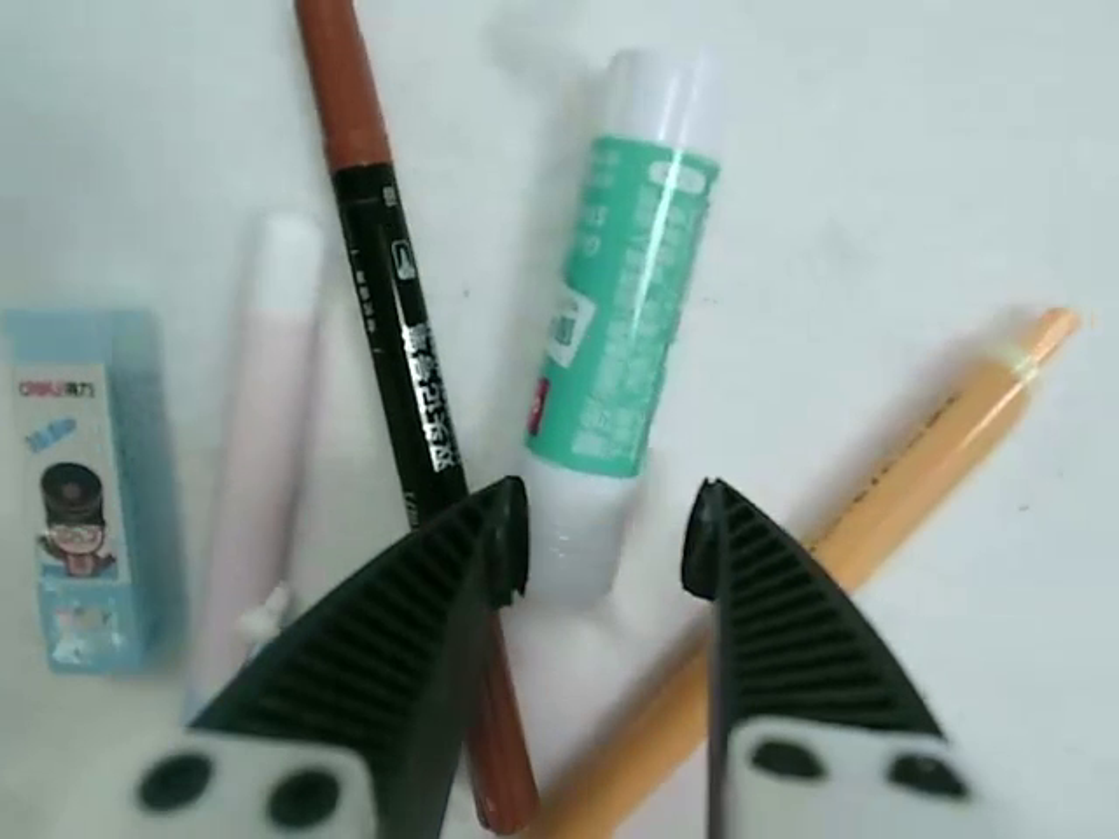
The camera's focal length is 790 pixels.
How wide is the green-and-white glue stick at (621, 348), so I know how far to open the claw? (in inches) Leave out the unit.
0.8

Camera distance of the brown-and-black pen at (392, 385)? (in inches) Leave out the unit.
5.3

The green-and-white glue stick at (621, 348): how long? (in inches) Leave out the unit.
3.6

